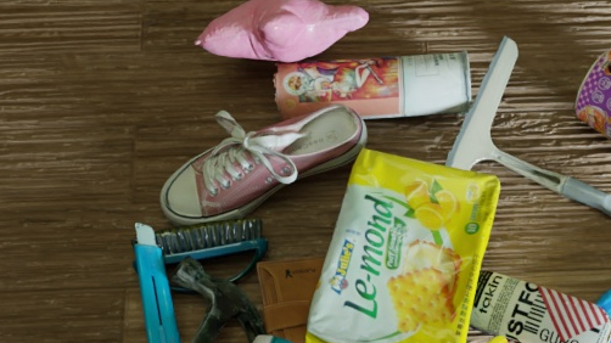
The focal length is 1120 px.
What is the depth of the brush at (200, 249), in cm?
118.0
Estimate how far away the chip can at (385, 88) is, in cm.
124.8
